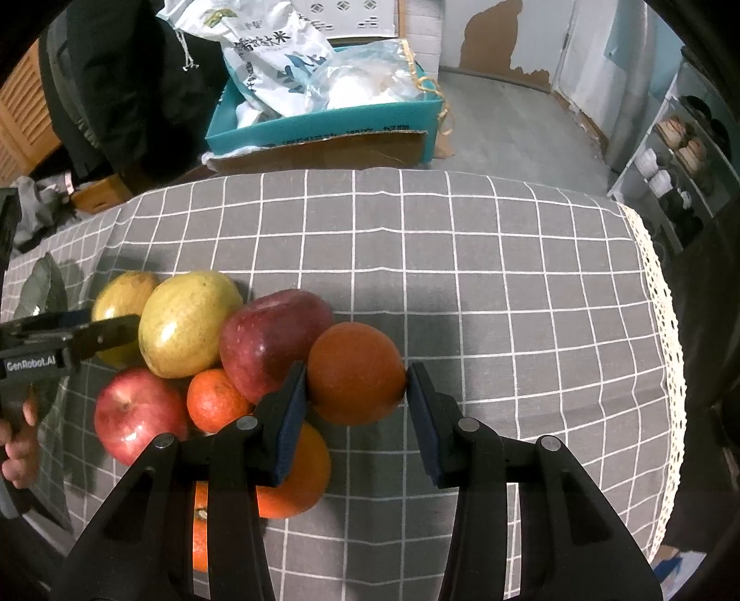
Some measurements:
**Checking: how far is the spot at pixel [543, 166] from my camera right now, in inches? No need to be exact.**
Approx. 30 in.

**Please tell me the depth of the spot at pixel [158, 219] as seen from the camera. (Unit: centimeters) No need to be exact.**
Approx. 24 cm.

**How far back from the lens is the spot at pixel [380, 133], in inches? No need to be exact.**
Approx. 14 in.

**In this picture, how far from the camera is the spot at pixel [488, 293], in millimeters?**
Approx. 202 mm.

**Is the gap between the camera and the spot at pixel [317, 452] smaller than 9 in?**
Yes.

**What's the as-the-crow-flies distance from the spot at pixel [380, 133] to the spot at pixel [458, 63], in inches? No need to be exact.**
Approx. 50 in.

